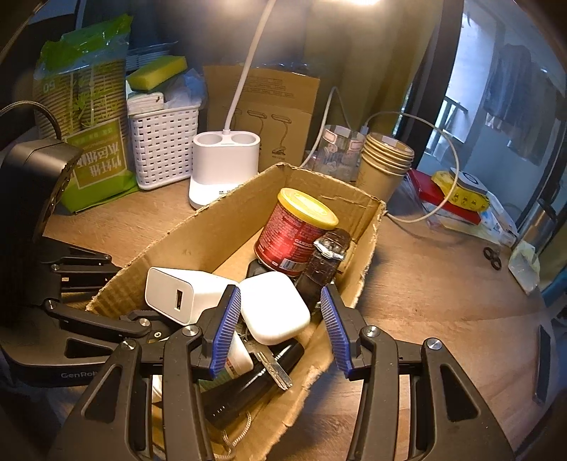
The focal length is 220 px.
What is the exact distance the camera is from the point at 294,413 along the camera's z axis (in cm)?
7.5

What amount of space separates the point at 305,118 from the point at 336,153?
66mm

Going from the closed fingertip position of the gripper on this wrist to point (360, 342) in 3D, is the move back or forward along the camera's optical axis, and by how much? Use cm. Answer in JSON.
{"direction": "back", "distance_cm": 5.5}

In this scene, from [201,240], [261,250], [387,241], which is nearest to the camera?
[201,240]

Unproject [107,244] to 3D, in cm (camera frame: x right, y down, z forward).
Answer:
(-20.3, 1.4, 19.8)

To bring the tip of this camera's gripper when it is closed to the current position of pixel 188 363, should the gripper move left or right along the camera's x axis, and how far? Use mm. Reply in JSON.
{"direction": "left", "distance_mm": 33}

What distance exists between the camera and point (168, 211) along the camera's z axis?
0.832 ft

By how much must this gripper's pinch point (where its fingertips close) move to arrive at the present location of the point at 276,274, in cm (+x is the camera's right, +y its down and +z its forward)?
(-0.4, -0.4, 3.5)

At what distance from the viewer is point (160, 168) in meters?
0.27

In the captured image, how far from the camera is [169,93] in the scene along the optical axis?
213 mm

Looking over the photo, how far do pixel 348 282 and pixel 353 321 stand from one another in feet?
0.28

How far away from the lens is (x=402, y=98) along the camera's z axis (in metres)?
0.30

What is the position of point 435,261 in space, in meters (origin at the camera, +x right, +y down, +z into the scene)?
(0.228, 0.043, 0.261)

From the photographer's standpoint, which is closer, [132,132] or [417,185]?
[132,132]

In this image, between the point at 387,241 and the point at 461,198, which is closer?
the point at 387,241

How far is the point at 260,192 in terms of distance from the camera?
225 mm

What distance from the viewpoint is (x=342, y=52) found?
0.28m

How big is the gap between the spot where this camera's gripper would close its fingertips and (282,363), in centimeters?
5.4

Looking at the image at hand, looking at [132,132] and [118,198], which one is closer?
[132,132]

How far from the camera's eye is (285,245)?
181mm

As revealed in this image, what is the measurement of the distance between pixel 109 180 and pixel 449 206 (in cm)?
57.8

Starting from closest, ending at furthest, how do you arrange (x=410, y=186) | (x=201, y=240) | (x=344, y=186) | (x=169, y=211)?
(x=201, y=240)
(x=344, y=186)
(x=169, y=211)
(x=410, y=186)

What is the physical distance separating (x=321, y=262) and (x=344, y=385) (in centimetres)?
10.7

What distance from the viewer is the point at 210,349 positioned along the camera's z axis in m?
0.07

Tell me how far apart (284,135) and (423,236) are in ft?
0.88

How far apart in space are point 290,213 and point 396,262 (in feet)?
0.55

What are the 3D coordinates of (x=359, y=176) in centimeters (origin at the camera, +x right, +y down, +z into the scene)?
(11.4, -8.1, 29.6)
